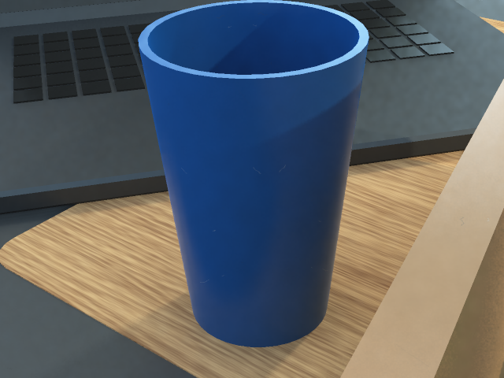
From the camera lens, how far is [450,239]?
0.15m

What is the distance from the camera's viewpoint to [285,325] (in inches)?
11.96

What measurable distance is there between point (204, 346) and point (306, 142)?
0.09 meters

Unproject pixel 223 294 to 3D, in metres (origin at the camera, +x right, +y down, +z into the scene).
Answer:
(-0.010, 0.037, 0.297)

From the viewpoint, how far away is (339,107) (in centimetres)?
26.3

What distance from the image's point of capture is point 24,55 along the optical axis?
535 mm

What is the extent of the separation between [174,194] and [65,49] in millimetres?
286

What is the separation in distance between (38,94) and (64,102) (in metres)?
0.02

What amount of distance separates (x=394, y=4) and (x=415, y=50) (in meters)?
0.10

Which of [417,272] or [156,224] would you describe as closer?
[417,272]

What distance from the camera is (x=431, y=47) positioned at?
530mm

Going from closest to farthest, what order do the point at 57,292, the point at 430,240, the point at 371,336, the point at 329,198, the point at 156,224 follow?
the point at 371,336
the point at 430,240
the point at 329,198
the point at 57,292
the point at 156,224

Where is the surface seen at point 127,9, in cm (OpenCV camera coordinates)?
(-8.8, -12.7, 60.3)

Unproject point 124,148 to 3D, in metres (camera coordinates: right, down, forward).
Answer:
(-0.063, -0.020, 0.422)

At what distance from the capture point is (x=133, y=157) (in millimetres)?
414

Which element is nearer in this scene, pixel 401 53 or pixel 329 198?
pixel 329 198

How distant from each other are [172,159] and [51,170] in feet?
0.47

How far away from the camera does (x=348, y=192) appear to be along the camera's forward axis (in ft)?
1.32

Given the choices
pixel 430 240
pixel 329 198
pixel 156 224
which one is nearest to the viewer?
pixel 430 240

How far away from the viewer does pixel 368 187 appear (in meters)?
0.41

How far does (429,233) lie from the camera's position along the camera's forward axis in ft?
0.49
